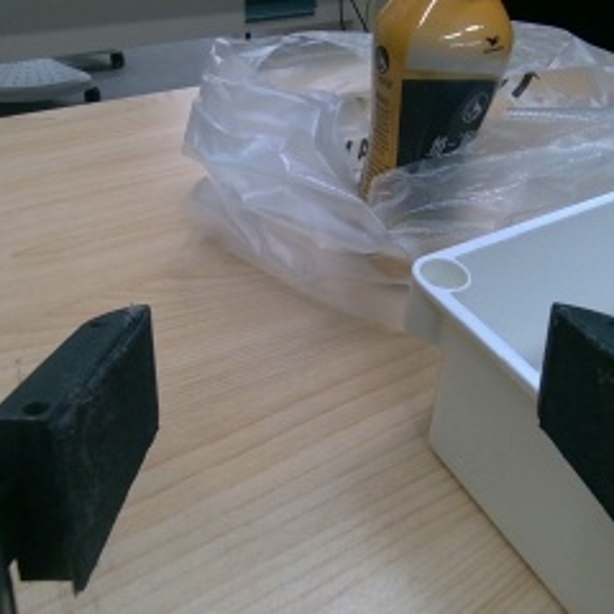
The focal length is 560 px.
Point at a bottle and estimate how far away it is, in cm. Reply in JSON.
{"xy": [443, 39], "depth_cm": 21.4}
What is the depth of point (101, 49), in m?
1.32
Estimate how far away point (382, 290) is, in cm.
23.8
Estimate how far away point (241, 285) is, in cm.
29.4
